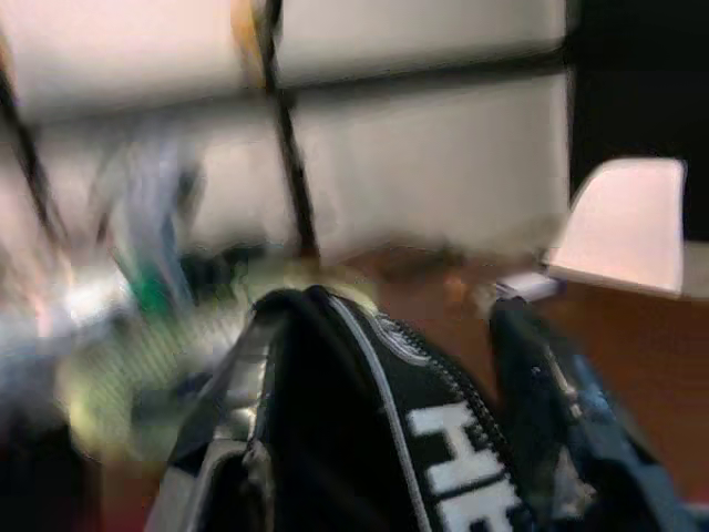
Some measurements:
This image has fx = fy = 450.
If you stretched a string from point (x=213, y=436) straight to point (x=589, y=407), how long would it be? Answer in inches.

Close to 2.5 in.

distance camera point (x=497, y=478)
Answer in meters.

It's 0.082 m away.

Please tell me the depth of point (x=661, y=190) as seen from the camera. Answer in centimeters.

Close to 101.7 cm.

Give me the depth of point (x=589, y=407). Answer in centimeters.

It's 7.6 cm away.

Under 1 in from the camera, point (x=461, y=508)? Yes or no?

no

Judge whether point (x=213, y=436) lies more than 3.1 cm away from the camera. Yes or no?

yes

